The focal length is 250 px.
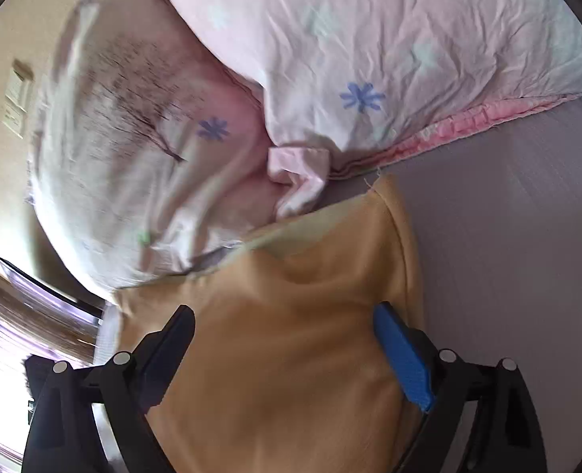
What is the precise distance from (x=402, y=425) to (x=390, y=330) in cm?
5.2

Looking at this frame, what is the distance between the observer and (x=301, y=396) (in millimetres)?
108

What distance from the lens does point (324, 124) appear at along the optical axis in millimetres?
167

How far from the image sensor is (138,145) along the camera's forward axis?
17.9 cm

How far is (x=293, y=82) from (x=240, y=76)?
0.044m

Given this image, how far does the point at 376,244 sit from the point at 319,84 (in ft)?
0.361

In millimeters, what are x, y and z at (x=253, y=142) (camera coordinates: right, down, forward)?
(-33, -85, 208)

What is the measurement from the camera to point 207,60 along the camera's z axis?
0.161 m

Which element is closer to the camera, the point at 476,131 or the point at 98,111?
the point at 476,131

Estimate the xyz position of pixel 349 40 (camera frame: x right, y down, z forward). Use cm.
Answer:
(3.6, -11.6, 10.7)

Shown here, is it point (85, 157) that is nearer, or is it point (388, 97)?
point (388, 97)

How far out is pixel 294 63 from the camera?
0.129m

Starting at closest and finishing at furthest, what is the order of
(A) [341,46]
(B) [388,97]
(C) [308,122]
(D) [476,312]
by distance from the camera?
(D) [476,312]
(A) [341,46]
(B) [388,97]
(C) [308,122]

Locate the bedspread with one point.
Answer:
(523, 239)

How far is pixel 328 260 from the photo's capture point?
138 mm

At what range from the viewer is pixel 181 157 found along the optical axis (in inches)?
7.74

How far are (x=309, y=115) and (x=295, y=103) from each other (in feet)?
0.047

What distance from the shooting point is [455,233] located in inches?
4.22
